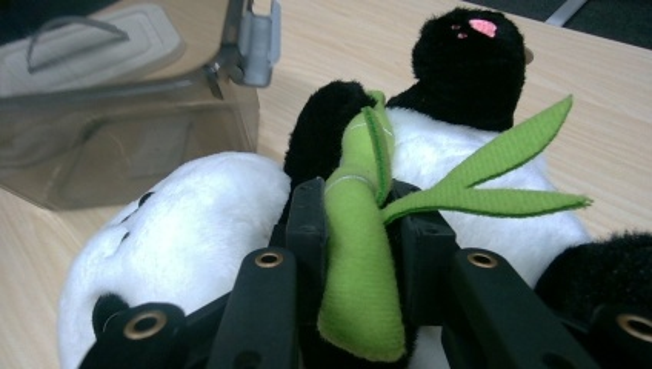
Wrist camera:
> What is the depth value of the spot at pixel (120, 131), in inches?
Its depth is about 8.6 inches.
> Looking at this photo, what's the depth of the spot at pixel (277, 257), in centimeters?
Approximately 7.0 centimeters.
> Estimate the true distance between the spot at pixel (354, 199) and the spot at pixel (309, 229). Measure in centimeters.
2.0 centimeters or so.
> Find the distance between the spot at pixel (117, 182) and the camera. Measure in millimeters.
The spot at pixel (117, 182) sits about 266 millimeters away.
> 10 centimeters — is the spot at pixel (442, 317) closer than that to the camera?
yes
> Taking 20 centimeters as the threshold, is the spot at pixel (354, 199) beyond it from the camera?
no
